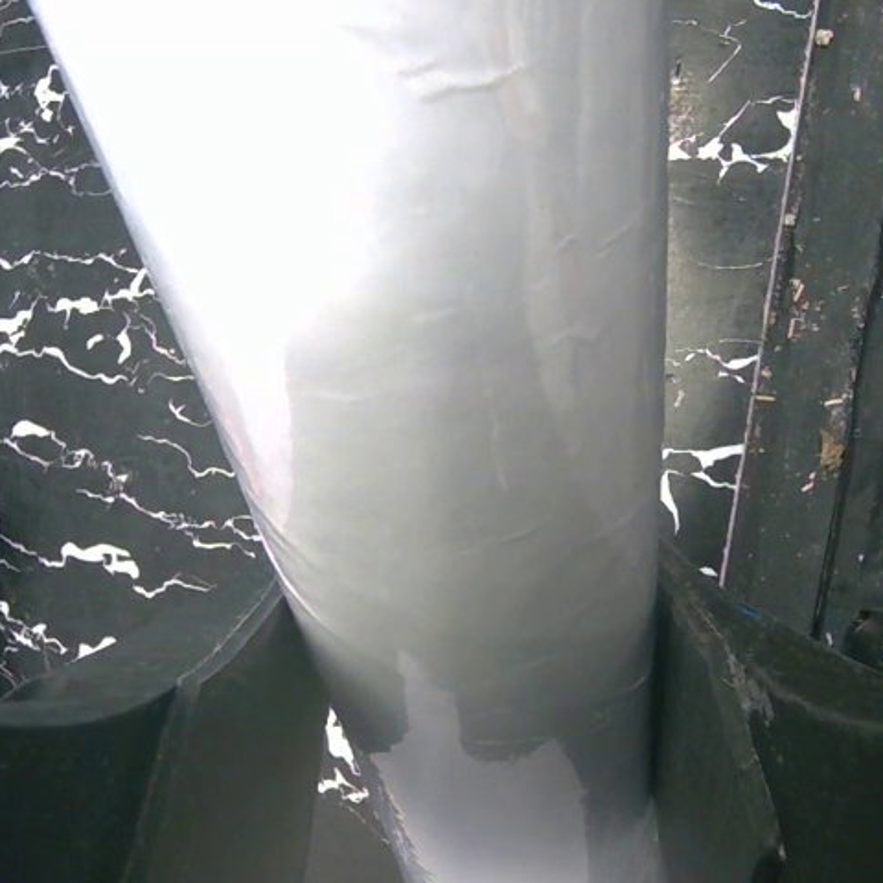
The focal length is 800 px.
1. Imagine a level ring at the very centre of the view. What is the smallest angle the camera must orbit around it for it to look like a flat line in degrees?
66 degrees
